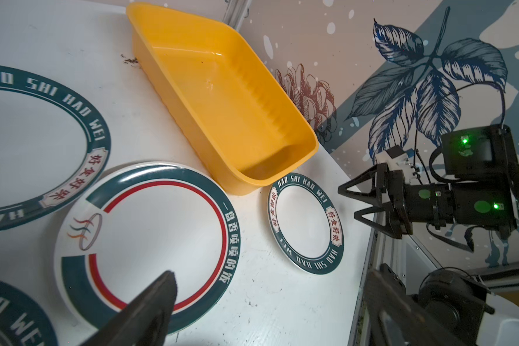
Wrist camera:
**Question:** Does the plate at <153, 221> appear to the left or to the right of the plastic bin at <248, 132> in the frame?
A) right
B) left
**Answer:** B

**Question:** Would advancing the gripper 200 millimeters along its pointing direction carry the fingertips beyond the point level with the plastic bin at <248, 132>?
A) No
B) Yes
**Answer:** A

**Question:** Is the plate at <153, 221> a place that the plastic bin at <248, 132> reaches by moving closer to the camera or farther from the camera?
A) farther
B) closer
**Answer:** B

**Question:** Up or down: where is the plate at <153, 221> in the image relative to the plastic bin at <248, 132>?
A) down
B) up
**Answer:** A

